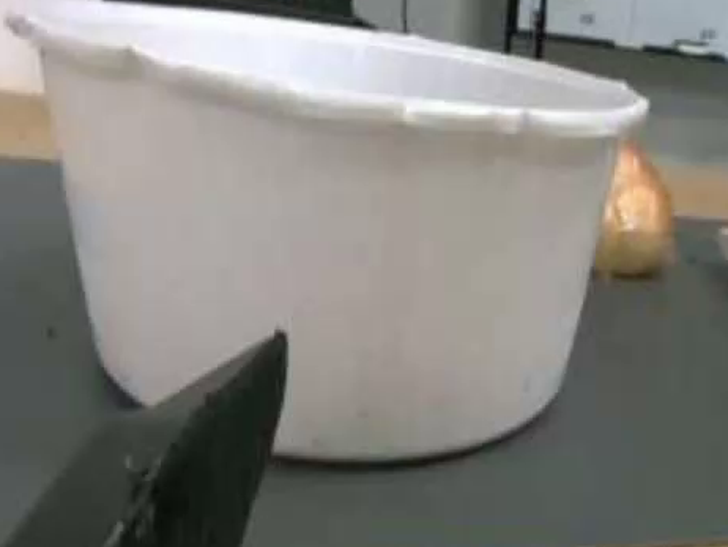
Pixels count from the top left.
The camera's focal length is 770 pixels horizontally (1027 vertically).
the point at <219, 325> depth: 0.242 m
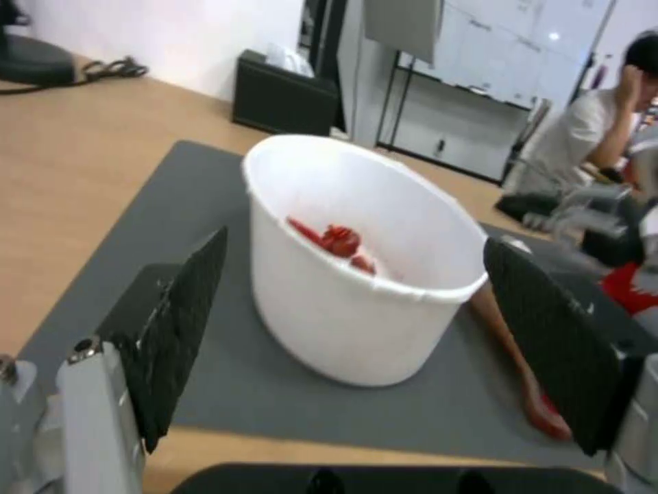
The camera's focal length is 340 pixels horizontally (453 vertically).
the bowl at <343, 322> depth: 0.229 m
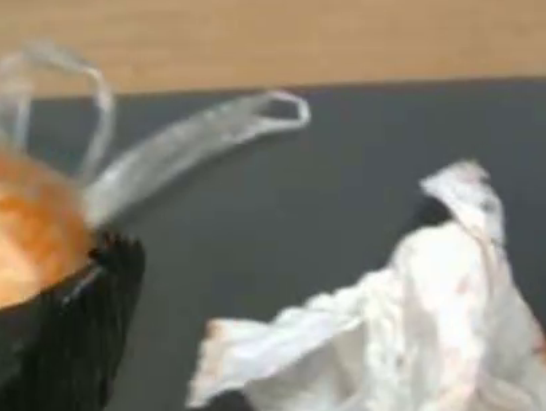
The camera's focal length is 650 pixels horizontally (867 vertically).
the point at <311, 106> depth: 0.300 m
